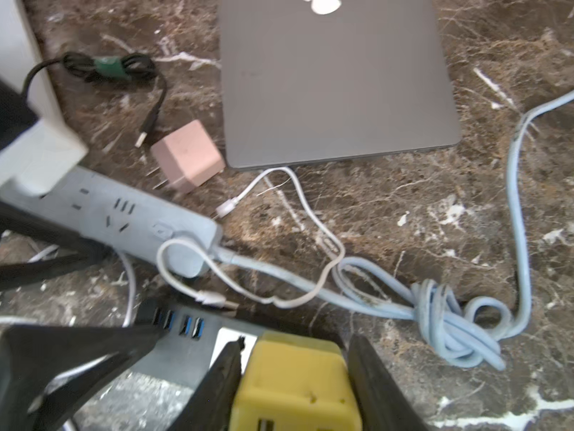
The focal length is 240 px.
What depth does the camera see the surface at column 63, row 218 at?
That's 19.2 cm.
Of the two, the yellow charger located at column 295, row 388 and the pink adapter located at column 187, row 160, which one is farther back?
The farther one is the pink adapter.
What is the distance between the camera and the surface at column 249, row 53?
22.8 cm from the camera.
The surface at column 61, row 74 is how far from the camera?
24.5 cm or so.
In this picture, how far from the camera is the surface at column 134, row 162?
22.8 cm or so.
Check: the surface at column 260, row 300 nearer than 14 cm to camera? (Y/N)
N
How far is the surface at column 38, row 248 from where the picture was taken?
It's about 21.7 cm away.
How far is the yellow charger located at column 295, row 388 away from the pink adapter located at column 187, row 160?
About 17.7 cm.
